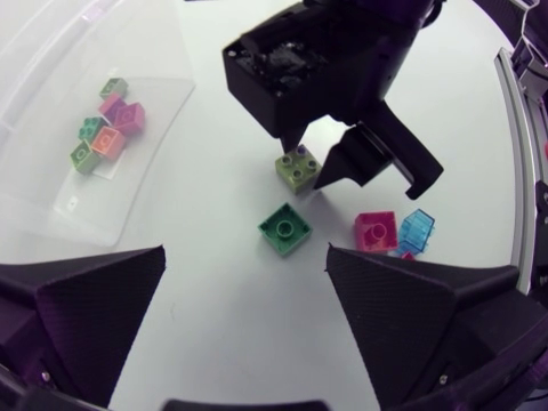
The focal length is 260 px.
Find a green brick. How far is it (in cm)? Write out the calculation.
Pixel: (284, 228)
Edge pixels: (270, 243), (301, 216)
Size in the image = sqrt((301 - 270)^2 + (243 - 216)^2) = 41 px
Actual size: about 3.3 cm
Distance from the camera = focal length * actual size / size in the image = 260 * 3.3 / 41 = 20.9 cm
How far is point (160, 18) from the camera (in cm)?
19.7
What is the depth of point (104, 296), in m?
0.061
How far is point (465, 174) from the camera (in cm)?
20.6
